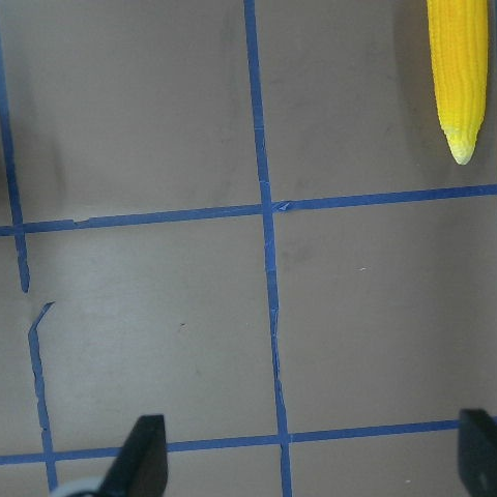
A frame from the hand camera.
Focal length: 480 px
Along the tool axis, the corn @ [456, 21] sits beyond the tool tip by 28cm.
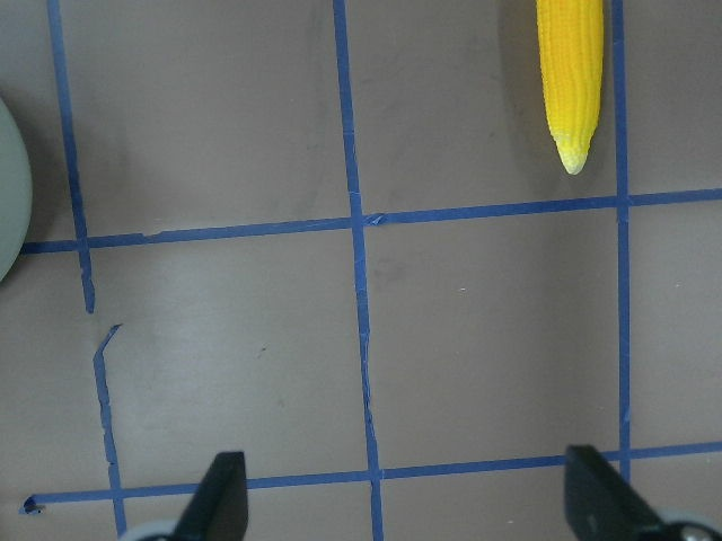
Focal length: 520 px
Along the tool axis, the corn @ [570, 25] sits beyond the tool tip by 27cm.
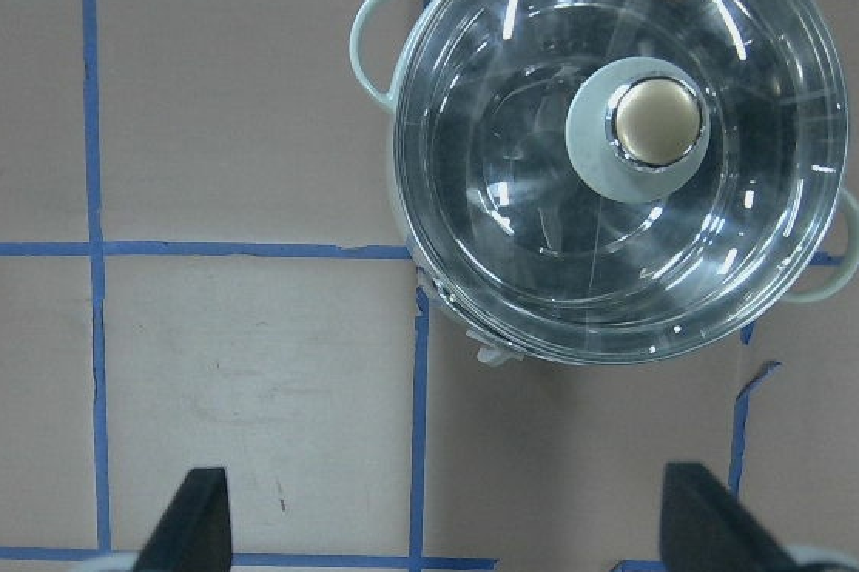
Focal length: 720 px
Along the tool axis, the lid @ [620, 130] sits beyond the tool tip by 19cm.
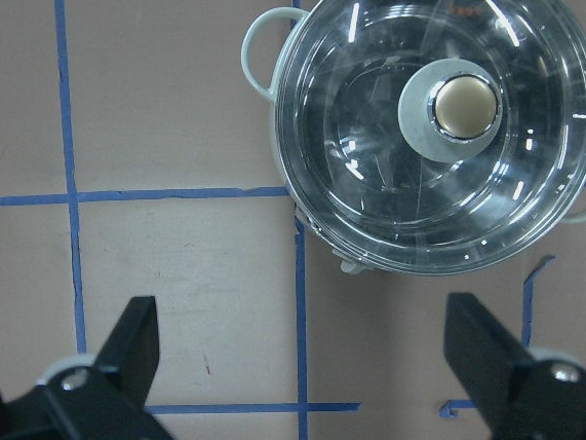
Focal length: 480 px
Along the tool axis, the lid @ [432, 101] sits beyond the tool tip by 16cm.
